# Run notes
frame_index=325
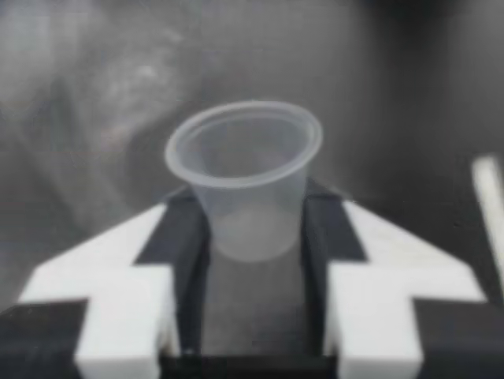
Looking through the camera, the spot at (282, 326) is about 215 millimetres away.
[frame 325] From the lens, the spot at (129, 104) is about 387 millimetres away.
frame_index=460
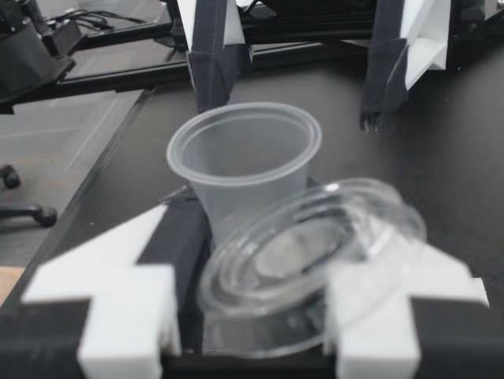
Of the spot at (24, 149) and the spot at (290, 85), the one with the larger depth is the spot at (24, 149).
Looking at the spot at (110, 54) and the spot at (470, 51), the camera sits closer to the spot at (470, 51).
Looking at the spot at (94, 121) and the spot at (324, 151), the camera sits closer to the spot at (324, 151).
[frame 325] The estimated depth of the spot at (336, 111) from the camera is 328 millimetres.
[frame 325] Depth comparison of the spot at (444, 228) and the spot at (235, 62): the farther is the spot at (235, 62).
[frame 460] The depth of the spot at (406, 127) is 442 millimetres.
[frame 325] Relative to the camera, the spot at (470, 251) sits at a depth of 227 millimetres.
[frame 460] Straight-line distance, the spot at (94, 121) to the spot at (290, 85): 1793 millimetres.
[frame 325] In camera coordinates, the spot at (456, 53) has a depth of 361 millimetres.
